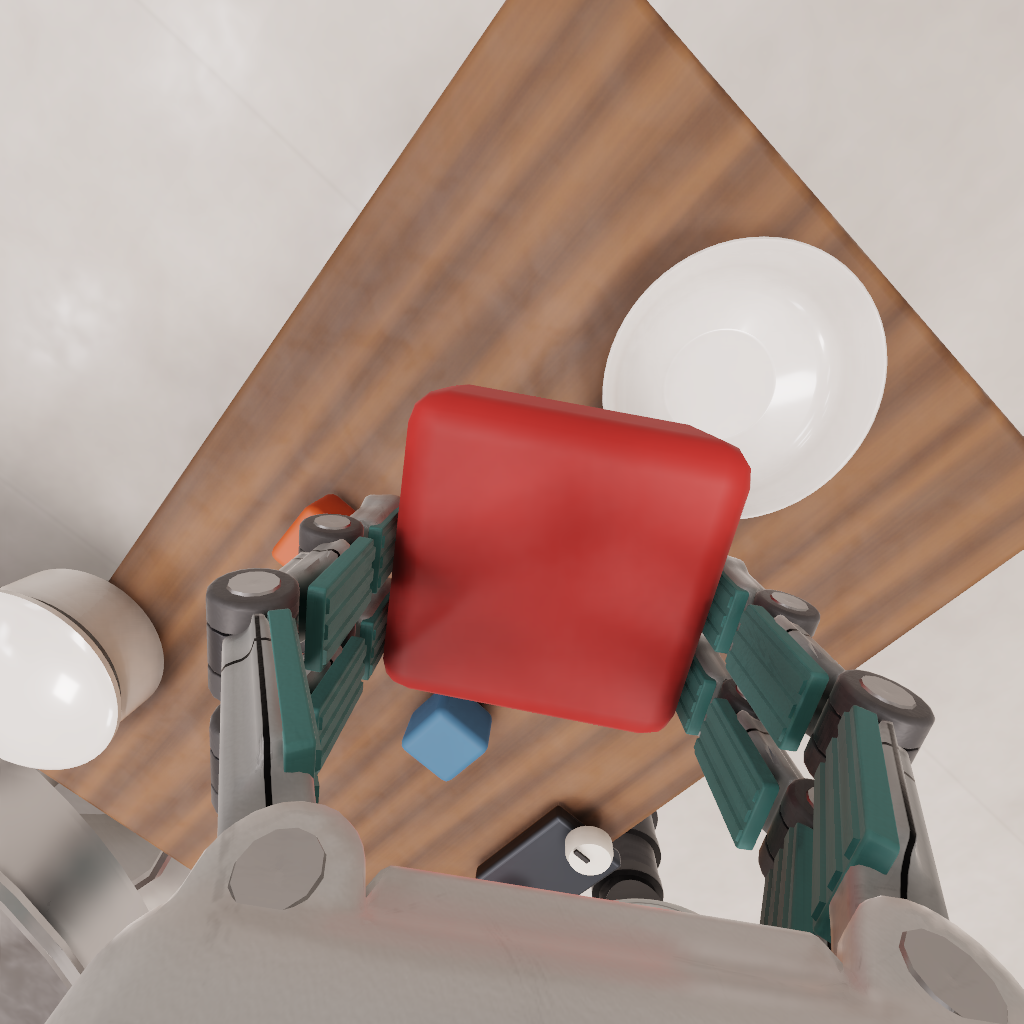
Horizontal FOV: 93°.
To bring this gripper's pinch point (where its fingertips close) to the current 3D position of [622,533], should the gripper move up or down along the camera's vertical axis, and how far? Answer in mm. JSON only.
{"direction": "up", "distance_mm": 24}

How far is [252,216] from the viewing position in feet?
3.637

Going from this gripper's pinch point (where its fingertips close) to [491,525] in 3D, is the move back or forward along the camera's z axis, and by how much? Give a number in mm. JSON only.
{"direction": "back", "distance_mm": 22}

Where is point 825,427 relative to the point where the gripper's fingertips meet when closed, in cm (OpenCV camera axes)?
(21.5, -9.0, 20.1)

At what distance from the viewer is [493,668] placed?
0.447ft

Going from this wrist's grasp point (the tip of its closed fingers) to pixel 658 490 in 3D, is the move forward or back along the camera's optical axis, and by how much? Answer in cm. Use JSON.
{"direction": "back", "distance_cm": 2.8}

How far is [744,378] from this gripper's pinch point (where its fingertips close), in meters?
0.296

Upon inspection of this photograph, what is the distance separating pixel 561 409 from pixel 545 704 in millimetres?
83

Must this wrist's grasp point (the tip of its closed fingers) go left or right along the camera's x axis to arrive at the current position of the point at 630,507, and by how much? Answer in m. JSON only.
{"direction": "right", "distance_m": 0.020}

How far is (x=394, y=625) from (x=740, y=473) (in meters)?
0.099

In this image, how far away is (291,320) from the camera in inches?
14.83

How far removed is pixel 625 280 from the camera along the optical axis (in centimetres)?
35.0

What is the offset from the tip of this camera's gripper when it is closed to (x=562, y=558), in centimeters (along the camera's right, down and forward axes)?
(0.4, -1.8, -2.1)

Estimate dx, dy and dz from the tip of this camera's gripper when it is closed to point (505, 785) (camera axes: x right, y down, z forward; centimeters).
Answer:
(-1.6, 24.8, 34.8)

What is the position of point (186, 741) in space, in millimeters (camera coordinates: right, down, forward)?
(-341, 240, 508)

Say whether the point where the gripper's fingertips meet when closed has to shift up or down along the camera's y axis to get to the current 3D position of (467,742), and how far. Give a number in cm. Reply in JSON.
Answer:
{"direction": "down", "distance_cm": 17.1}

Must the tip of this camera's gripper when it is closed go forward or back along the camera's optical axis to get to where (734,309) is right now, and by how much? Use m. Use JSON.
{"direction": "forward", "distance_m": 0.195}

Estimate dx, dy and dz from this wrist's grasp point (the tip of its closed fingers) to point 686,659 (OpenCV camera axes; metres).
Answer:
(0.039, 0.011, -0.012)

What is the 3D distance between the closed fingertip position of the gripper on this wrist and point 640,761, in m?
0.407

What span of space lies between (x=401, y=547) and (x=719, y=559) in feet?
0.272
